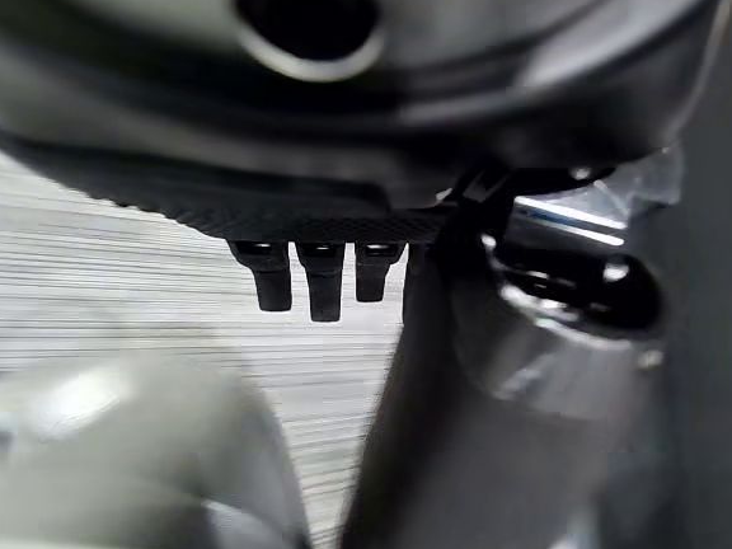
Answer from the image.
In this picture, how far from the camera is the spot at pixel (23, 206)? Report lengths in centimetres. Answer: 50.6
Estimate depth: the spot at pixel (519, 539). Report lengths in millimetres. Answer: 72
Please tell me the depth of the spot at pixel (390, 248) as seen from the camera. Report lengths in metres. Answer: 0.111
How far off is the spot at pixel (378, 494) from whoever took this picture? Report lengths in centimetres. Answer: 9.1
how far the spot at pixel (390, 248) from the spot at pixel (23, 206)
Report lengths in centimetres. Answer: 59.6
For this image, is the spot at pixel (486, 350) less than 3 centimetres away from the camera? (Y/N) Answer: N
